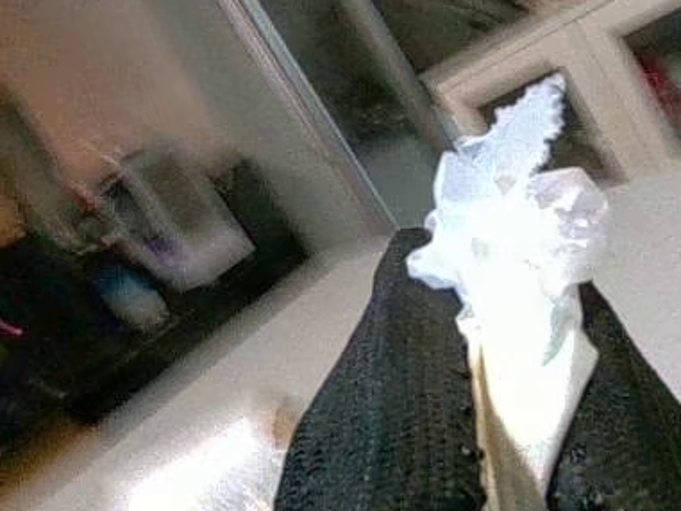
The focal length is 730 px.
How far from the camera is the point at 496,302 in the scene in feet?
0.235

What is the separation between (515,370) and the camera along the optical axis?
6.7 cm

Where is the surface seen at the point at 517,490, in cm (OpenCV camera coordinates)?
(1.5, 2.0, 6.3)

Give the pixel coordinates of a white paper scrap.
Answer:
(510, 209)

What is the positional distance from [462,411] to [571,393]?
0.39 inches

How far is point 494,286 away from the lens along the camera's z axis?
0.073 metres

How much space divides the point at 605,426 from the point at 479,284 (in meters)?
0.019

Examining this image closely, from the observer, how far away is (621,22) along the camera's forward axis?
3.390 ft

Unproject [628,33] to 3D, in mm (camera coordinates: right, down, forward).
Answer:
(440, -340, 1037)

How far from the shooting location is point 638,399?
0.062m

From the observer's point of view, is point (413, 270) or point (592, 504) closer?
point (592, 504)

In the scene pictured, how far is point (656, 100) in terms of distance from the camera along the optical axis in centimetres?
107.1

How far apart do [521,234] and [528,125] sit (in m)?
0.020

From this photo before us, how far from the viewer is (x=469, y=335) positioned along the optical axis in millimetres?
70

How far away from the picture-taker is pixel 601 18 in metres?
1.053
